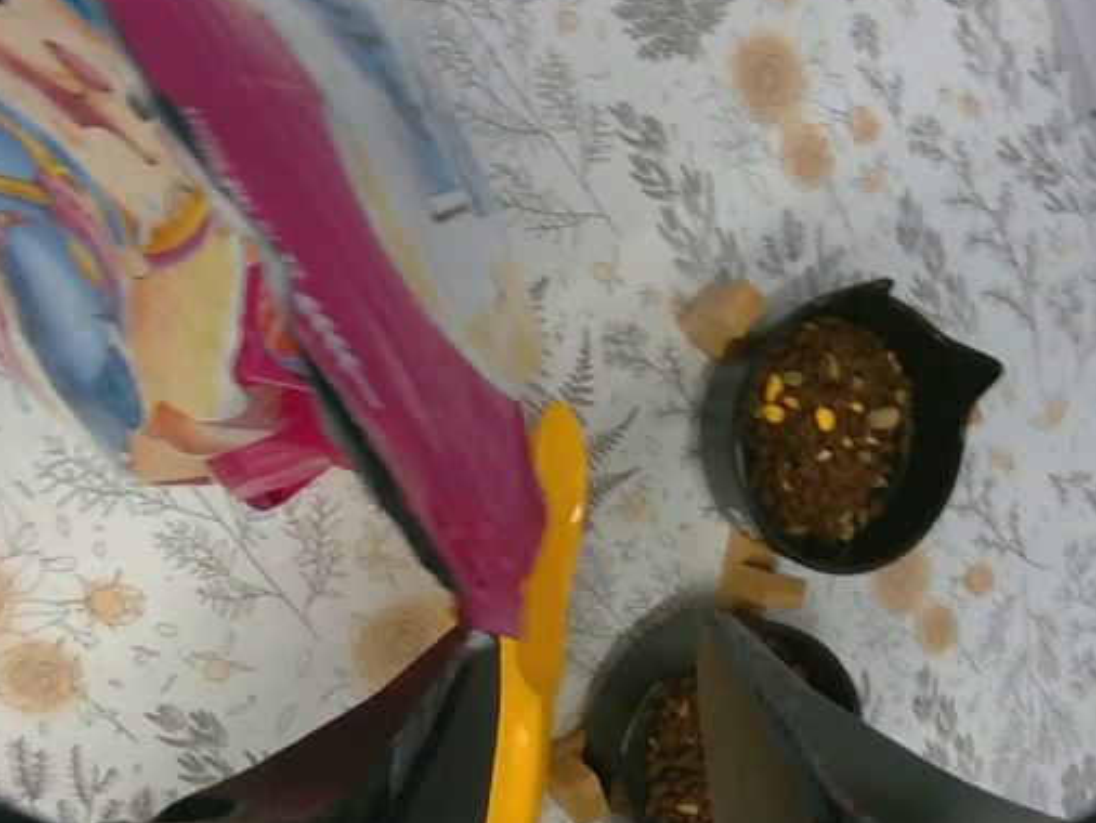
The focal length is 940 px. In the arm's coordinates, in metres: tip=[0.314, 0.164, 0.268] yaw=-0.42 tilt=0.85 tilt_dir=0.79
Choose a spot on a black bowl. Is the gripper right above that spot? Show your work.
Black bowl: at (954, 373)
Going straight down, the gripper lands at: (367, 501)
Offset right in the picture ~ 0.259 m
Offset up in the picture ~ 0.055 m
Picture right, in the arm's axes = (cos(yaw), sin(yaw)) = (cos(-0.42), sin(-0.42)) = (0.913, -0.408)
Picture up, in the arm's axes = (-sin(yaw), cos(yaw)) = (0.408, 0.913)
Move = offset right * picture right + offset up * picture up = 0.259 * (0.913, -0.408) + 0.055 * (0.408, 0.913) = (0.259, -0.055) m
Goal = tip + move = (0.314, 0.164) + (0.259, -0.055) = (0.573, 0.109) m
Distance to move = sqrt(0.259**2 + (-0.055)**2) = 0.265 m
Lined up (within 0.02 m)? 0.265 >= 0.02, so no
